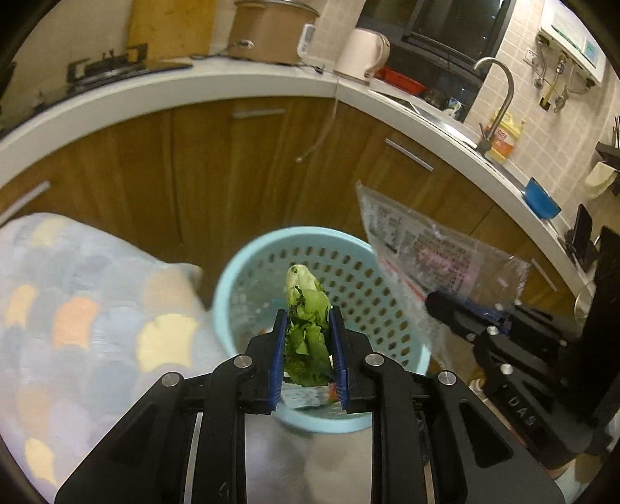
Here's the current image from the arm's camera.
(1) please estimate depth for point [422, 209]
Reply in plain English.
Solution: The distance from the camera to point [422, 209] is 56.9 cm.
(2) Of point [195, 399] and point [467, 159], which sits deeper in the scene? Reply in plain English.
Solution: Given point [195, 399] and point [467, 159], the farther one from the lens is point [467, 159].
(3) Give the 3D distance separating point [168, 235] and point [467, 159]. Reply in plain English.
Solution: Point [467, 159] lies at a distance from point [168, 235] of about 69.7 cm.
(4) Ranking point [160, 86] and point [445, 156] by distance from the camera, which comes out farther? Reply in plain English.
Solution: Between point [160, 86] and point [445, 156], the more distant from the lens is point [445, 156].
(5) I want to know how far point [168, 235] is from the camera. Reply in plain English.
Solution: Along the camera's viewing axis, point [168, 235] is 46.2 cm out.
(6) From this vantage point, how far off is point [347, 256]? Reply in plain English.
Solution: The distance between the camera and point [347, 256] comes out to 36.2 cm.
(7) I want to know how far point [445, 156] is from point [160, 86]. Reply in plain English.
Solution: The real-world distance between point [445, 156] and point [160, 86] is approximately 57.9 cm.
